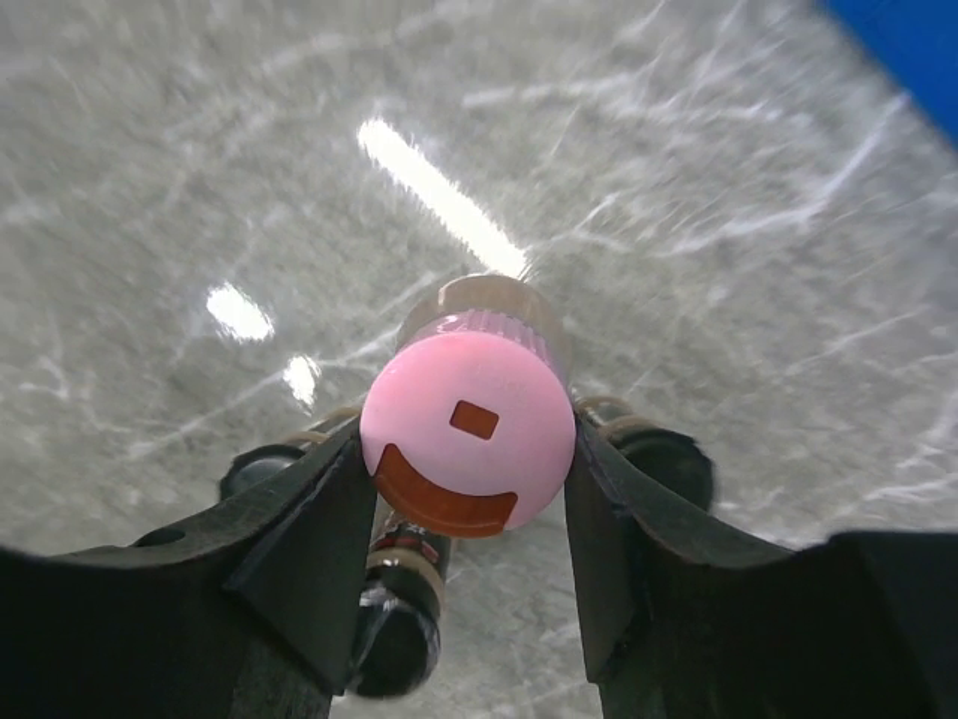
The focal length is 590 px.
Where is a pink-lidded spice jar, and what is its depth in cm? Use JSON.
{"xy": [469, 424], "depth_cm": 13.0}
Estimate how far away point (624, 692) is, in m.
0.075
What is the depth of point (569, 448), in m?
0.128
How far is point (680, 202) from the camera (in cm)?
28.7
